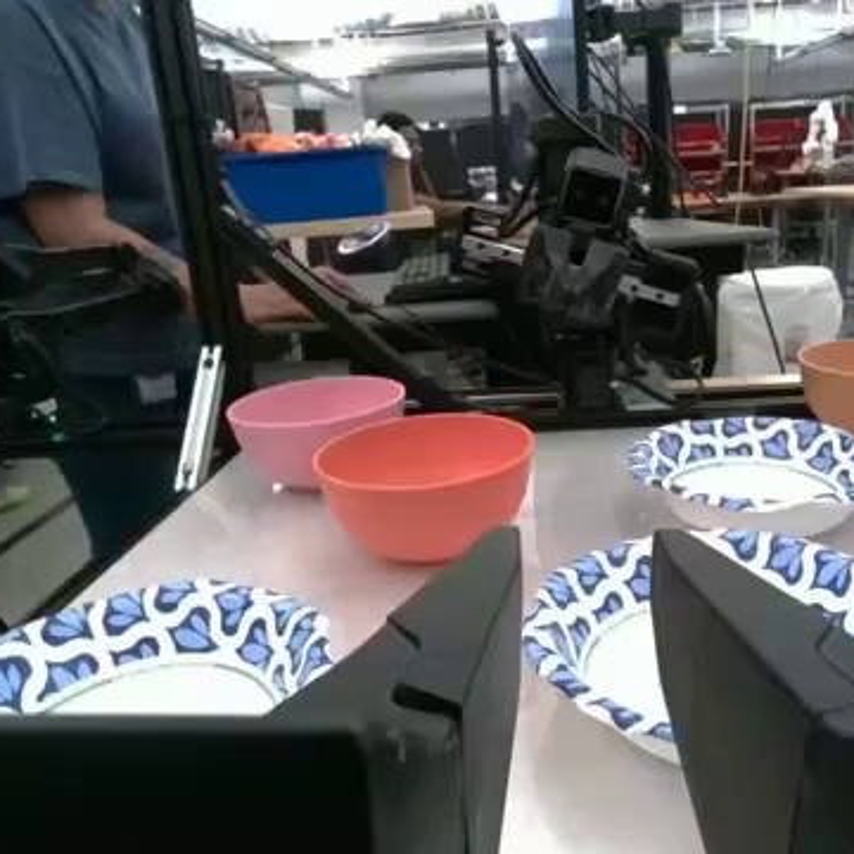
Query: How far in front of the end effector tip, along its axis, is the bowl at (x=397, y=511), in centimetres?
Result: approx. 34.2 centimeters
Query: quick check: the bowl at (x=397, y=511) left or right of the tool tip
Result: left
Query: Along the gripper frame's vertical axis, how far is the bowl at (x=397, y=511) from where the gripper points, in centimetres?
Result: down: 16.5 centimeters
